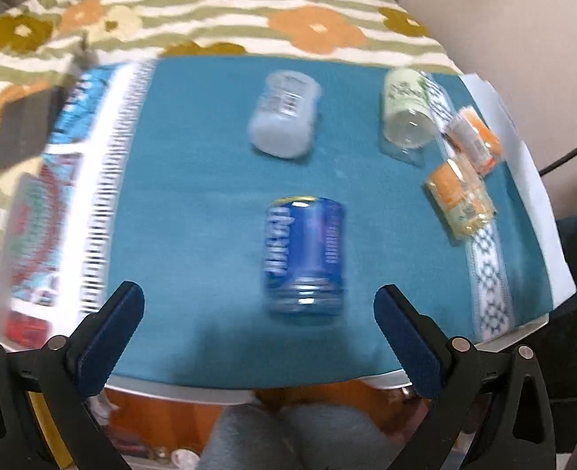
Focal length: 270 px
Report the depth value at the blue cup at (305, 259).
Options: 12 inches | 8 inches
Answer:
8 inches
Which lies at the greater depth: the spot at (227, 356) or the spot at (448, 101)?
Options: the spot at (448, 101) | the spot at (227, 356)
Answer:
the spot at (448, 101)
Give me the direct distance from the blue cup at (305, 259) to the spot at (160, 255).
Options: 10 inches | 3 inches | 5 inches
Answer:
5 inches
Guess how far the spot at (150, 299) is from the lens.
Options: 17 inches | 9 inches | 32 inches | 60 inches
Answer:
9 inches
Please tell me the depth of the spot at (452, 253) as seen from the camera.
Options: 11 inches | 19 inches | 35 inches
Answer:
11 inches
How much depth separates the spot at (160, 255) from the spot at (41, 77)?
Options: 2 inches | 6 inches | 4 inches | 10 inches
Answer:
10 inches
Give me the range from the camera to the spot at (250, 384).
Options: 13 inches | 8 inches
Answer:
8 inches
